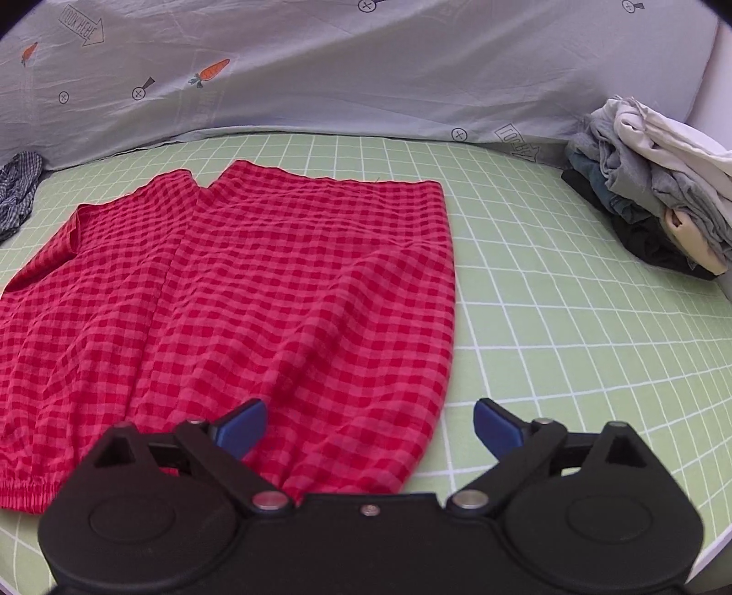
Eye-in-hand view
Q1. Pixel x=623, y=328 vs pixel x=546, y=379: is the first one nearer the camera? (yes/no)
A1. no

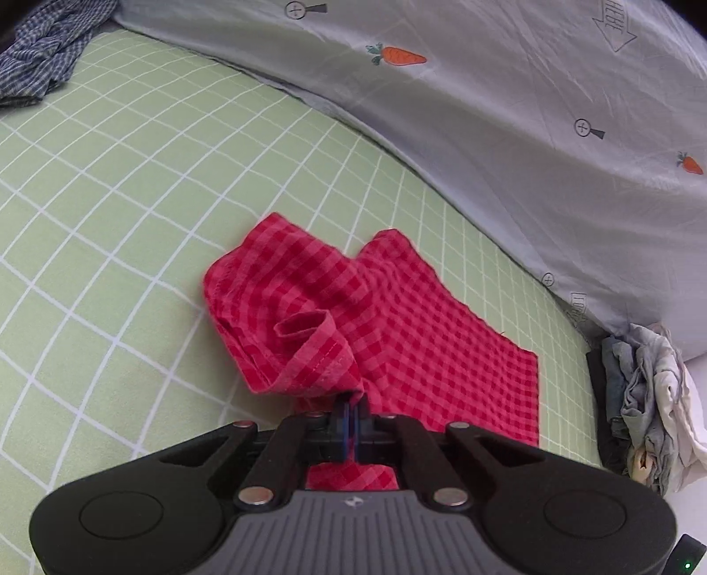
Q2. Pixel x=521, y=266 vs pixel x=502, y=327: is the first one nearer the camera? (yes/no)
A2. no

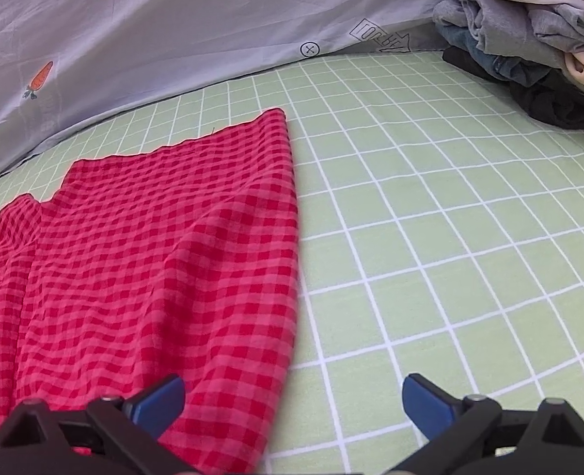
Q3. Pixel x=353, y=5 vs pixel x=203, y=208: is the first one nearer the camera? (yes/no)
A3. no

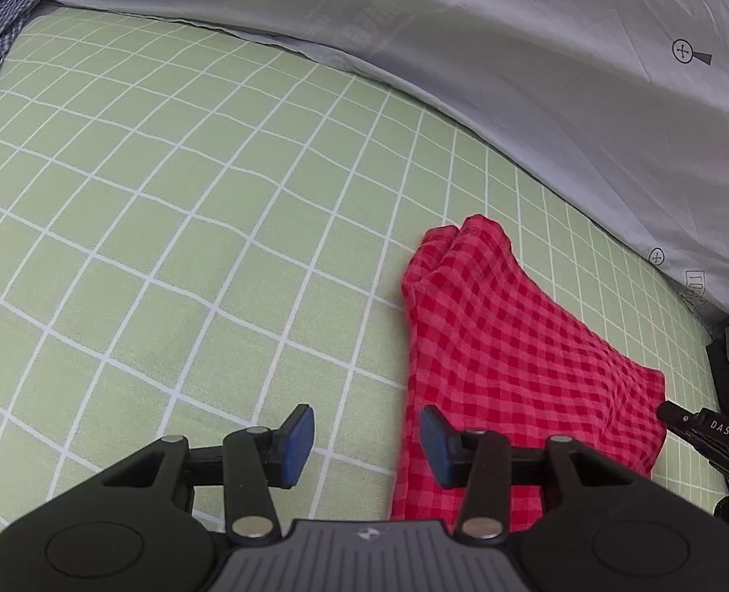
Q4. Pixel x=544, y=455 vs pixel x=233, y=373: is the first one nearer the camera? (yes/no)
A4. yes

